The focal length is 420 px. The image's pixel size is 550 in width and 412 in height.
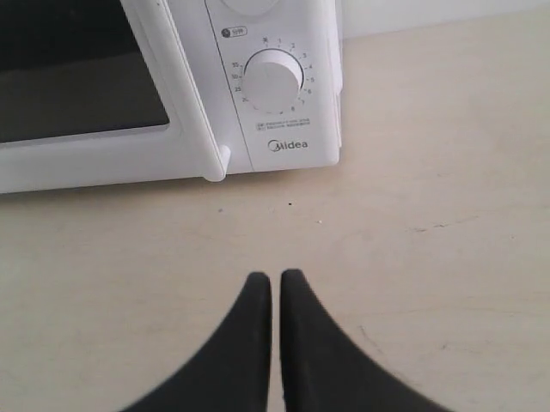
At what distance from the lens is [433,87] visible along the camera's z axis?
0.488 m

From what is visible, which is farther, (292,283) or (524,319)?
(524,319)

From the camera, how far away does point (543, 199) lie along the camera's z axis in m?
0.333

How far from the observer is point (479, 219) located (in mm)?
331

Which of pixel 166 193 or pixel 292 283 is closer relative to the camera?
pixel 292 283

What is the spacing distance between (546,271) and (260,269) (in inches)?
7.85

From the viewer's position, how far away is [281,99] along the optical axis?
1.067ft

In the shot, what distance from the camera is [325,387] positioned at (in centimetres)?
6.4

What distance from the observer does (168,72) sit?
11.87 inches

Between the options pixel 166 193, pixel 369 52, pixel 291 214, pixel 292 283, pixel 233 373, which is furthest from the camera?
pixel 369 52

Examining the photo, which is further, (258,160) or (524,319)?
(258,160)

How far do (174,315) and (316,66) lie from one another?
21.6cm

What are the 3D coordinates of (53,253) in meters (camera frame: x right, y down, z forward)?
(-0.207, 0.061, 0.401)

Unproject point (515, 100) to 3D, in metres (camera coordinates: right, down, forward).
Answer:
(0.246, -0.090, 0.437)

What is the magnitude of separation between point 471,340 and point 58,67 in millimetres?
373

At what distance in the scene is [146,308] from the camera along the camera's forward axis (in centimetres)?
33.0

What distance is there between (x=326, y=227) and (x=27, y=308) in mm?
259

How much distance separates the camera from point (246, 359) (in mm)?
73

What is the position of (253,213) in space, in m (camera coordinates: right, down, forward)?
(-0.019, 0.022, 0.387)

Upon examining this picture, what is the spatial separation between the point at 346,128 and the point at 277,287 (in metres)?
0.378

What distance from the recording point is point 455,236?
323mm

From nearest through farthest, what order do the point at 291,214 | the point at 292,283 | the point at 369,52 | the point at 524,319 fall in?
the point at 292,283
the point at 524,319
the point at 291,214
the point at 369,52

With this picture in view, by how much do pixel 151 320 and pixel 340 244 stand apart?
0.156 metres
